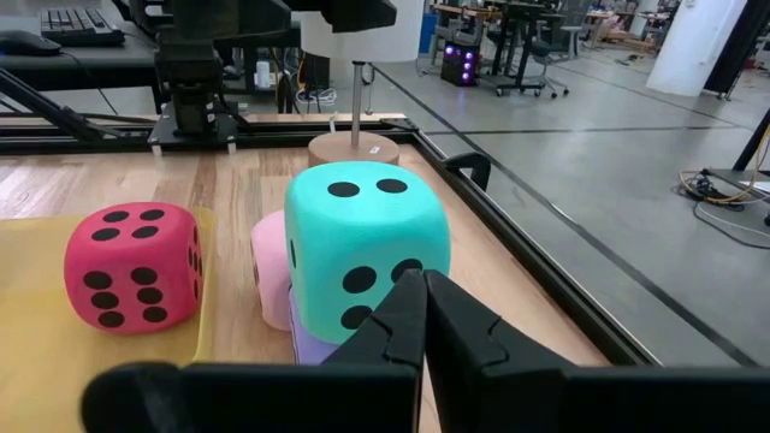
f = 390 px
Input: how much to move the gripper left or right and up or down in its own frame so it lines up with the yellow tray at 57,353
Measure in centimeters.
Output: 25.5 to the left, then 14.0 down
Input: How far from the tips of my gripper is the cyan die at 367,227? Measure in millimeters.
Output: 78
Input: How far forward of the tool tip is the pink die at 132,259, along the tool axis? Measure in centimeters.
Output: 14.9
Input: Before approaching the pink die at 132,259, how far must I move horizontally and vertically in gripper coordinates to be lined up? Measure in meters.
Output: 0.190 to the left, then 0.068 down
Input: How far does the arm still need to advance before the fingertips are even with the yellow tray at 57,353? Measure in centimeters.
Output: 13.8
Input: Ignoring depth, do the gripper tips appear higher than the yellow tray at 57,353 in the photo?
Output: yes
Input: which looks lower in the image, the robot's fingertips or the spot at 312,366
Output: the spot at 312,366
